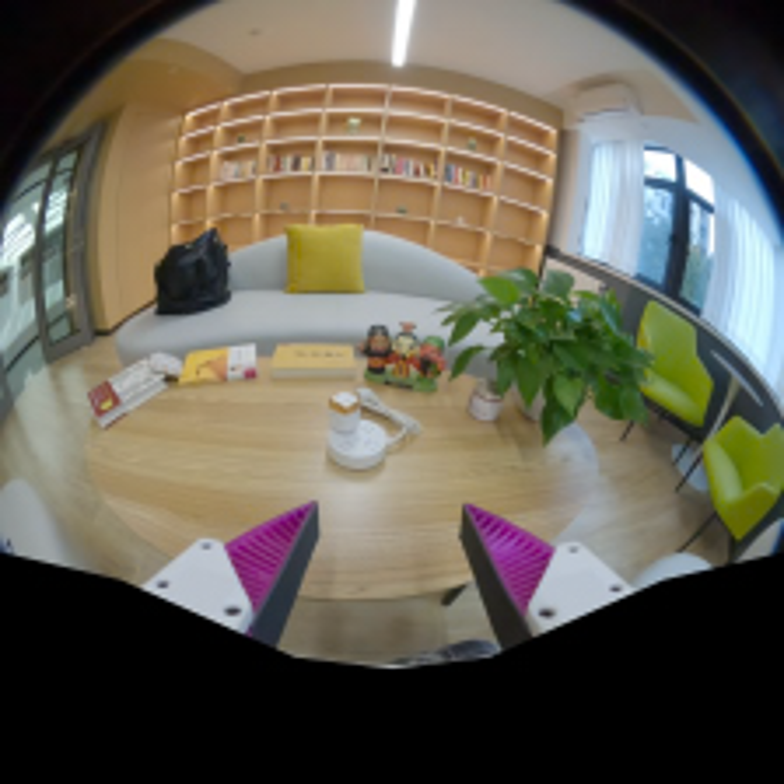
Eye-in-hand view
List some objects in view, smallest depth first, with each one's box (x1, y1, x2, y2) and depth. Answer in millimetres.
green potted plant: [441, 270, 651, 444]; 456 mm
small glass jar: [329, 392, 360, 434]; 472 mm
white round charging base: [326, 420, 388, 469]; 480 mm
small glass jar: [469, 378, 504, 420]; 617 mm
yellow book: [178, 343, 256, 385]; 670 mm
colorful figurine: [413, 336, 448, 392]; 673 mm
colorful figurine: [385, 322, 420, 388]; 675 mm
colorful figurine: [357, 326, 392, 382]; 686 mm
yellow book: [270, 343, 357, 378]; 710 mm
black backpack: [154, 228, 231, 315]; 984 mm
yellow pillow: [287, 224, 364, 294]; 1389 mm
gray sofa: [116, 231, 483, 364]; 1551 mm

